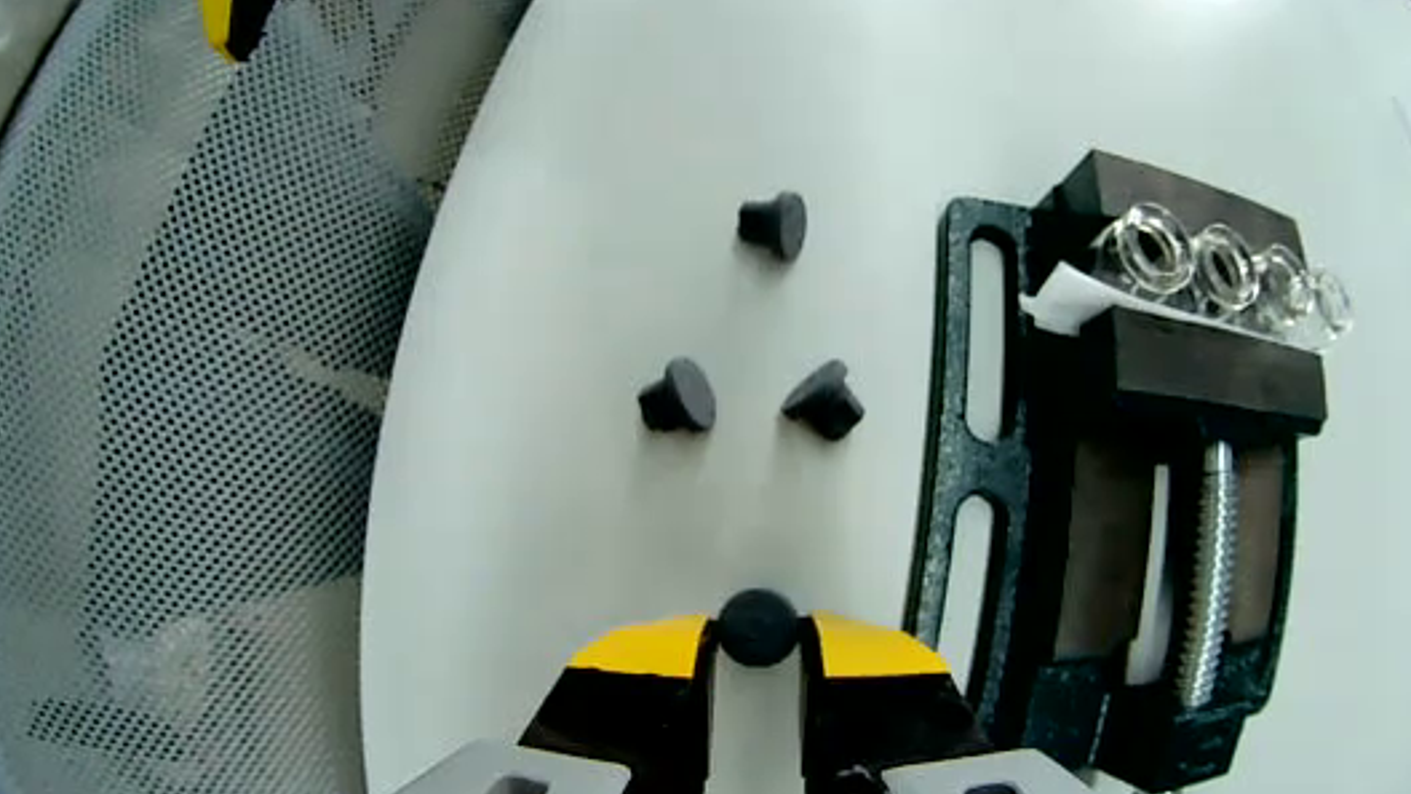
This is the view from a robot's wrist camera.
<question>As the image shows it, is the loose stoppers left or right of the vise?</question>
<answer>Left.</answer>
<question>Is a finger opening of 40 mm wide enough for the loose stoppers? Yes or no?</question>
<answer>Yes.</answer>
